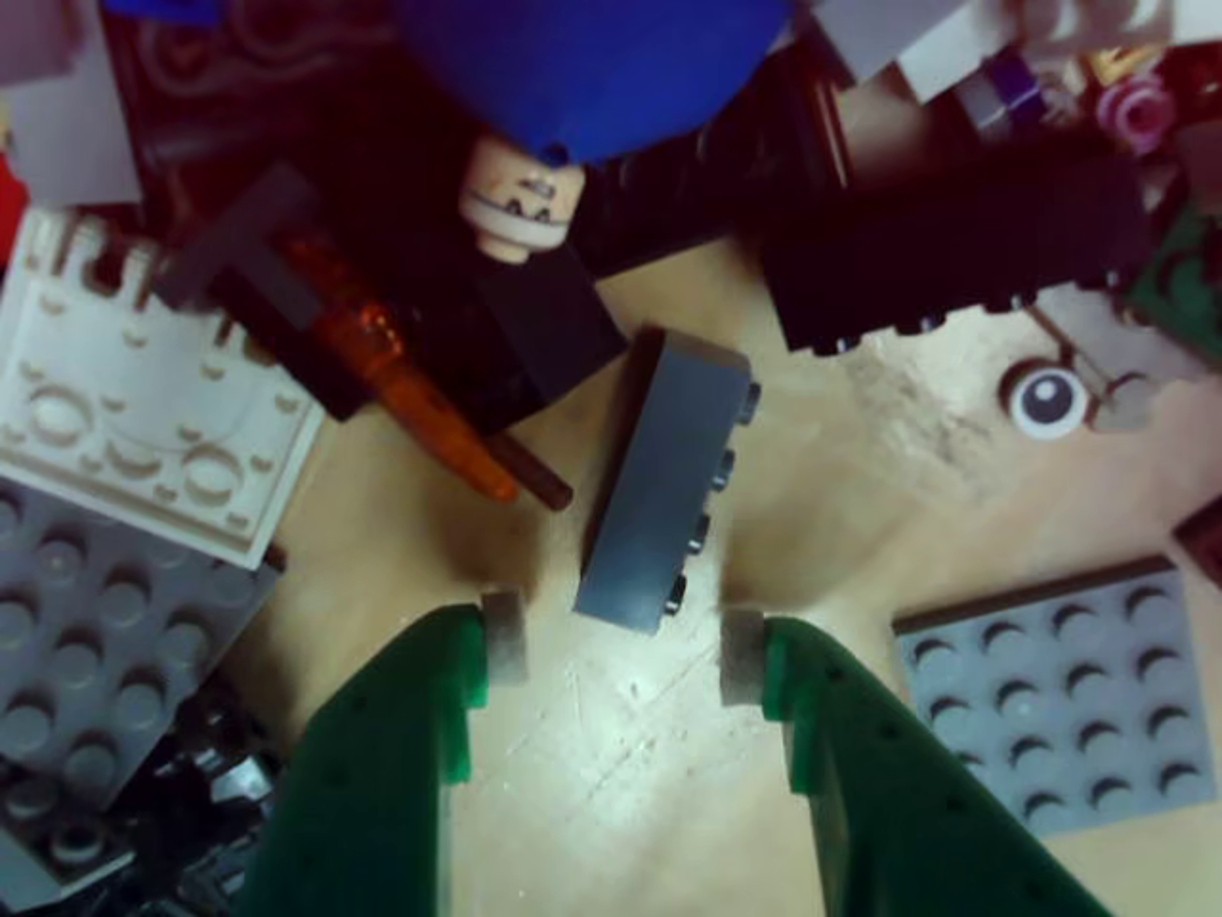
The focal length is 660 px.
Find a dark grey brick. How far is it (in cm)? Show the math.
Location: (659, 478)
Endpoints: (630, 628), (703, 341)
Apparent size = sqrt((703 - 630)^2 + (628 - 341)^2) = 296 px
True size ≈ 5.3 cm
Depth = focal length * true size / apparent size = 660 * 5.3 / 296 = 11.8 cm
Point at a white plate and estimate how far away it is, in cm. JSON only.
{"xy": [146, 411], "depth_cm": 10.2}
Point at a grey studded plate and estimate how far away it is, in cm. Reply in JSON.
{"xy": [1060, 681], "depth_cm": 12.8}
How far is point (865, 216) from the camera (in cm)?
9.2
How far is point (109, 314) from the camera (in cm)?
9.7
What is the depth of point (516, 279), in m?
0.093
